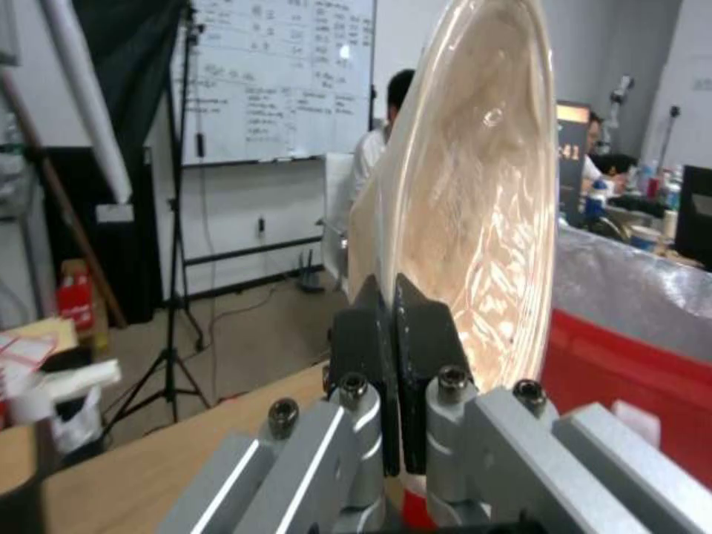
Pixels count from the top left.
how far away is point <523, 168> from the camera in this shot
Measure in mm. Use a full sentence.
Point <523, 168> has a depth from the camera of 198mm.
What is the depth separation between point <537, 256> and point <328, 110>, the farther of the two? Measure in mm. Use a full sentence.
Seen from the camera, point <328, 110> lies further off than point <537, 256> by about 2375mm.
Checking: how far is point <49, 127> from my camera right now? Measure in mm. Use a full sentence.
Along the camera's viewing axis, point <49, 127> is 1904mm out.
closest to cam between point <245, 67> and point <463, 74>? Use a full sentence.
Comparing point <245, 67> with point <463, 74>, the nearer to the camera is point <463, 74>.
Report the depth value at point <546, 247>. Measure in mm. Use a full sentence.
Measured from the camera, point <546, 247> is 196mm away.
